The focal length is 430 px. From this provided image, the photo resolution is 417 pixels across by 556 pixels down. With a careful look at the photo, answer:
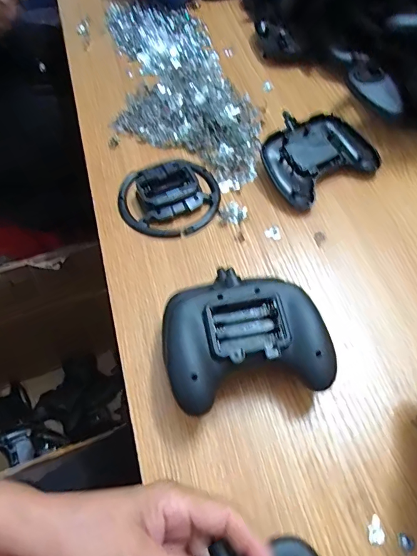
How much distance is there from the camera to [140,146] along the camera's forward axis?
1.618ft

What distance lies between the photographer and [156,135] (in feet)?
1.63

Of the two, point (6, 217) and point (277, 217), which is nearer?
point (277, 217)

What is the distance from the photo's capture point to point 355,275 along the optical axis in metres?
0.40

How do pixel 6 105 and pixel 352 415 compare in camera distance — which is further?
pixel 6 105

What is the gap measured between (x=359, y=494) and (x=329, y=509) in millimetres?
25

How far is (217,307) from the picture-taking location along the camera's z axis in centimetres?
32.3

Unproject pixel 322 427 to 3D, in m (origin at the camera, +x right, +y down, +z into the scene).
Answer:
(0.088, 0.116, 0.333)

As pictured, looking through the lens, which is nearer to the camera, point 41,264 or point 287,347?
point 287,347

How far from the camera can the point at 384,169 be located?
468 millimetres

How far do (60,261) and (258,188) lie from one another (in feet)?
1.45

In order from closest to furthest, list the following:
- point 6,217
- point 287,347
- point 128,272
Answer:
point 287,347
point 128,272
point 6,217

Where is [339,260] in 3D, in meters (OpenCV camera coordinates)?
(0.125, -0.017, 0.410)

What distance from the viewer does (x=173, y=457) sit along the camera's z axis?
1.053ft

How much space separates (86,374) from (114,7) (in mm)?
790

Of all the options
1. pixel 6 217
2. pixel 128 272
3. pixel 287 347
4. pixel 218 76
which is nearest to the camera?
pixel 287 347

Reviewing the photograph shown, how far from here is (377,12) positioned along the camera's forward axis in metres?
0.51

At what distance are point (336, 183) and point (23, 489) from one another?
0.38 meters

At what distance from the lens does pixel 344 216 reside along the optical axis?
431mm

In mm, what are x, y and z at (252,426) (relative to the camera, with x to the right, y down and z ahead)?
(34, 114, 332)

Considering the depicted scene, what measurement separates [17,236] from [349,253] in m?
0.59

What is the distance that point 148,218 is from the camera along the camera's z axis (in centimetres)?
42.6

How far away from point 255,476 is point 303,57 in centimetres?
50.6
